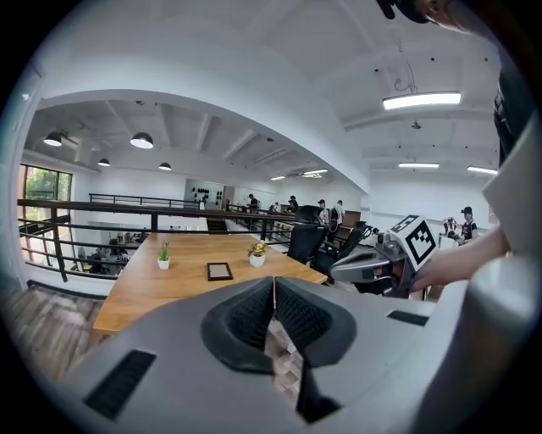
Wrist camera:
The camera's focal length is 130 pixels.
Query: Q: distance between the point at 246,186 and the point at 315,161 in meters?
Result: It comes to 3.83 m.
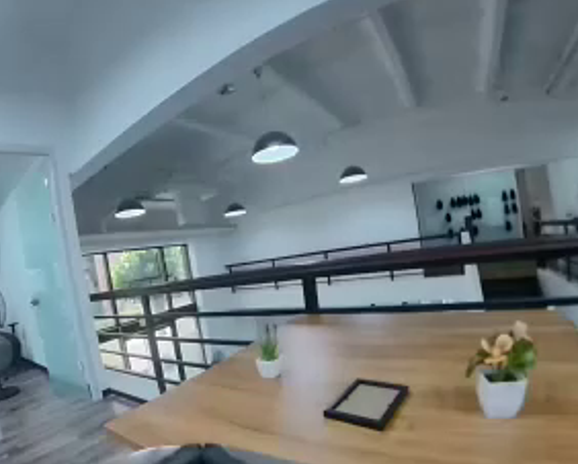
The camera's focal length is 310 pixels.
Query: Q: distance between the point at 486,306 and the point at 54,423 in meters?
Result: It comes to 2.90 m.
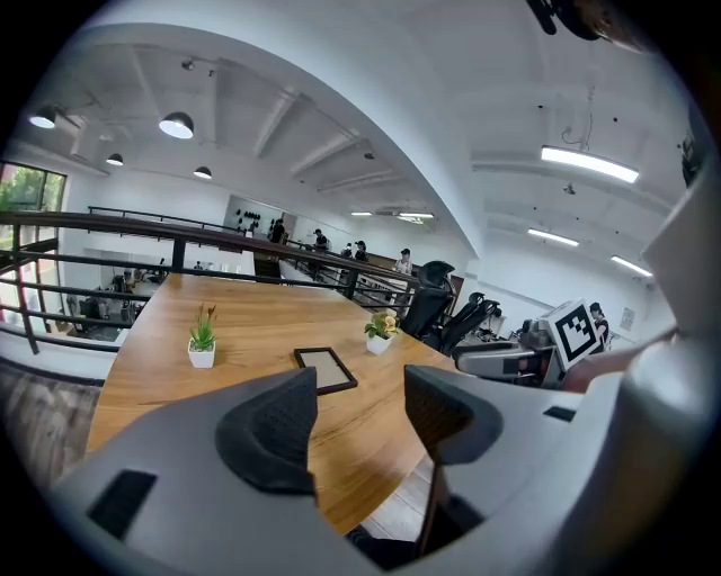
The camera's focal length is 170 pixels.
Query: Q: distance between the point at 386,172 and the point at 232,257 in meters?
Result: It comes to 4.97 m.
